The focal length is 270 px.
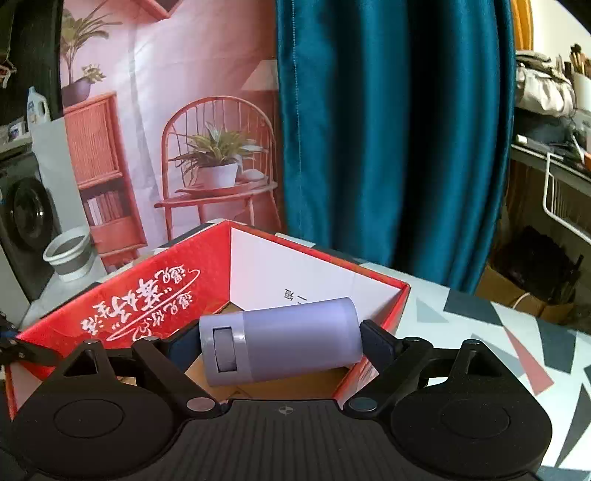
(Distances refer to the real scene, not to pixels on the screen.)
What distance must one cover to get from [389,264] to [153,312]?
41.9cm

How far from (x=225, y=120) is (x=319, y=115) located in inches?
23.36

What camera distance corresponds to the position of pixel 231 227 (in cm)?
34.2

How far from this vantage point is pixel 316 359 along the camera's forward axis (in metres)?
0.117

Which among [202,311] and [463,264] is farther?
[463,264]

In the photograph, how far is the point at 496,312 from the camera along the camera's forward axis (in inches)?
13.82

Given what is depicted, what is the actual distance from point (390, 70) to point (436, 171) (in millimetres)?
180

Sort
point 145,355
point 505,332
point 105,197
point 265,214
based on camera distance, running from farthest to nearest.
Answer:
point 265,214, point 105,197, point 505,332, point 145,355

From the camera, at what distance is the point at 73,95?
24.13 inches

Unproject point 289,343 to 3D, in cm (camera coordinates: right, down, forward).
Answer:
(0.3, 3.7, 11.8)

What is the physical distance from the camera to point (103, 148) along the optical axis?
2.484ft

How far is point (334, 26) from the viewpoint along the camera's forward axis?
306mm

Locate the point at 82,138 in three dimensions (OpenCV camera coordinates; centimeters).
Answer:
(-69.2, -41.7, 70.4)

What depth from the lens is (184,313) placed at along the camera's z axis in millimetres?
325

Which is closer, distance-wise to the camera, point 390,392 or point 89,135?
point 390,392

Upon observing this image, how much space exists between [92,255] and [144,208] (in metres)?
0.910

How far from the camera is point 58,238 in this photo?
1496 millimetres

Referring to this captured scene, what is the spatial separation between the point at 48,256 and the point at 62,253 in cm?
18.9

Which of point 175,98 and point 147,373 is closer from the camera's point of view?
point 147,373

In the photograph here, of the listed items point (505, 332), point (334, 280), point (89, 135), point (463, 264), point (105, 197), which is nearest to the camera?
point (334, 280)

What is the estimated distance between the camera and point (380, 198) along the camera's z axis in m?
0.438

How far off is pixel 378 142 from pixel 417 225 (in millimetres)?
171

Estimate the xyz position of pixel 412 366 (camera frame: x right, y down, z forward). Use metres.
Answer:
(0.039, 0.032, 0.071)
